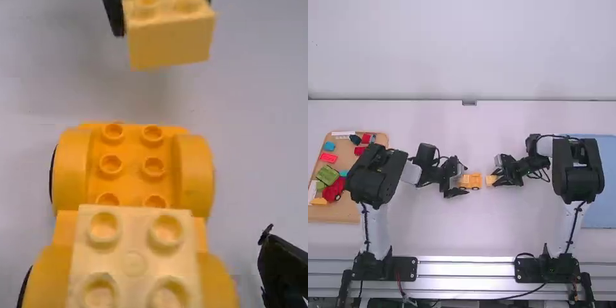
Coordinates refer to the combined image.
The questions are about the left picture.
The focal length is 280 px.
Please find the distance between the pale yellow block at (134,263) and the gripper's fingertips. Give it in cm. 2.5 centimeters
